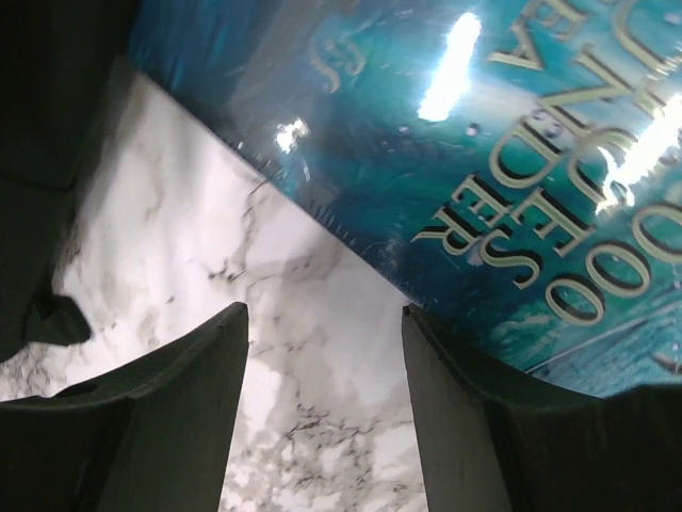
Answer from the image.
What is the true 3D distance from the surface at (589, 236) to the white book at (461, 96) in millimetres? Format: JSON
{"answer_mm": null}

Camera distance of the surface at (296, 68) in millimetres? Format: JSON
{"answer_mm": 116}

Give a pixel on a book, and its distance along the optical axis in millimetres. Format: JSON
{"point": [512, 160], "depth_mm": 102}

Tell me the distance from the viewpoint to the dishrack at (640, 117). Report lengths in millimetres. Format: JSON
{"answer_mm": null}

